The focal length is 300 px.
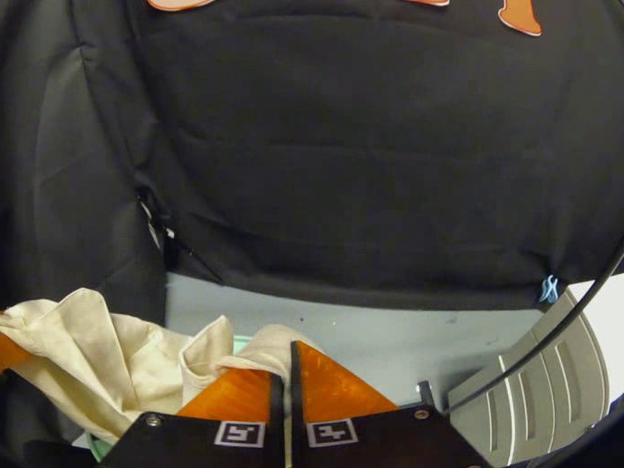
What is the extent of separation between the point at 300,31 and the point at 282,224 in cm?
63.8

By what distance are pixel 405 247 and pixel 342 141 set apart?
43.7 cm

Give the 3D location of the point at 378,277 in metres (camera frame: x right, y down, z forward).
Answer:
(0.237, 0.177, 1.000)

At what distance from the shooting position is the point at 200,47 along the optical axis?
1.837 ft

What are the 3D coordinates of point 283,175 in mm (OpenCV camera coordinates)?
(-80, -186, 788)

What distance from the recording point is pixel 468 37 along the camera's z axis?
0.49 m

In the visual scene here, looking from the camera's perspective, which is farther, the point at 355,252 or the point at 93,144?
the point at 355,252

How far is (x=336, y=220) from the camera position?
0.87m

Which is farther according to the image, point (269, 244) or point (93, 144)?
point (269, 244)

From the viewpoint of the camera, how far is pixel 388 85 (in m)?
0.60

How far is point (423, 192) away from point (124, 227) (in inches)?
36.62

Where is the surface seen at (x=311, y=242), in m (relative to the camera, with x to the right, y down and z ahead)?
(-0.002, 0.030, 0.934)

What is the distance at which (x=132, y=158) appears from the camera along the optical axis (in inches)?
29.31

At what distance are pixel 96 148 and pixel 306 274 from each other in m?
0.86

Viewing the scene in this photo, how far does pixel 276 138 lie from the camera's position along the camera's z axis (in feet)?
2.36

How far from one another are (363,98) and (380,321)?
92.6cm

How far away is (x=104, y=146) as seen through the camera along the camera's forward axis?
0.65 metres

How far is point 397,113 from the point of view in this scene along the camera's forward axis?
2.116 feet

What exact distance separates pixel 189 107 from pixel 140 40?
30.4cm

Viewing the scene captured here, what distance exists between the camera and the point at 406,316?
111.9 centimetres
